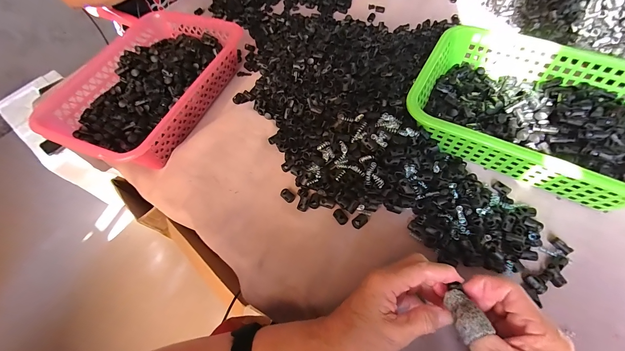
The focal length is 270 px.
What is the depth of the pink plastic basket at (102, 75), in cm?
45.0
